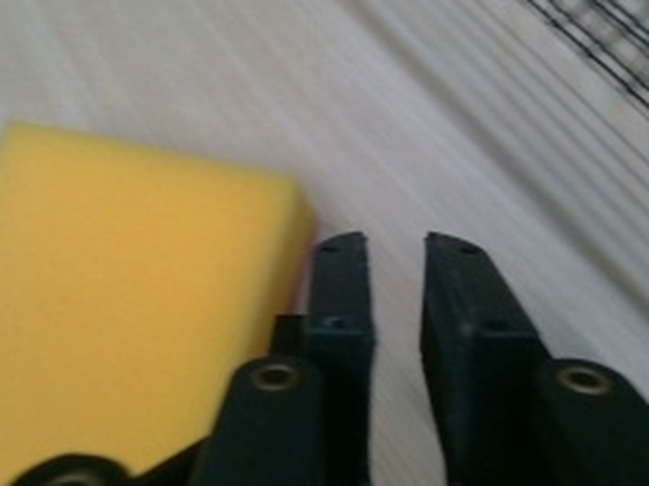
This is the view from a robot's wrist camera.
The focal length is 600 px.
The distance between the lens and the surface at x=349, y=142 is 0.154 m.
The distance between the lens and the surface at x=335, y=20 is 0.167 m.
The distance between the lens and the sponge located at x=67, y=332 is 0.118 m.
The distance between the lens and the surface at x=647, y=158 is 0.143 m.
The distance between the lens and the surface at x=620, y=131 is 0.146 m.
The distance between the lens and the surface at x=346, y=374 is 0.075 m.
